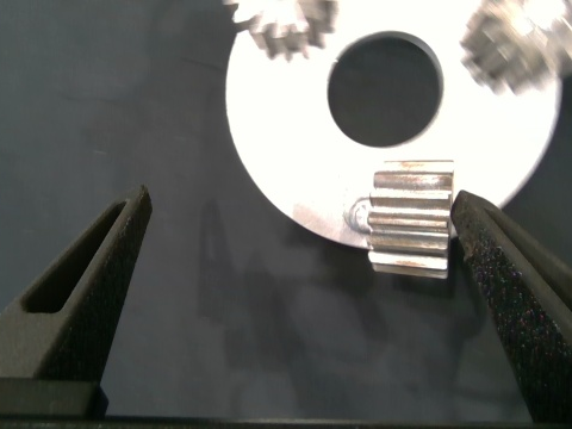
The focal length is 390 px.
Q: Check: the round metal plate near (268, 143) nearer than 40 cm to camera?
A) No
B) Yes
A: B
Q: Based on this photo, what's the distance between the round metal plate near (268, 143) and the point at (331, 148)?
A) 3 cm
B) 4 cm
A: A
Q: Tell me the distance between the camera and the point at (312, 185).
A) 5 cm
B) 11 cm
C) 17 cm
D) 8 cm
A: C
Q: What's the front-to-back distance from the point at (109, 253) to the point at (331, 148), relative to the camera?
A) 4 cm
B) 8 cm
C) 2 cm
D) 16 cm
A: B
Q: how far is the point at (312, 185) from the point at (109, 253) in real life
A) 5 cm
B) 21 cm
C) 10 cm
A: C
Q: What depth does the camera see the point at (314, 85) at?
A) 26 cm
B) 17 cm
A: B
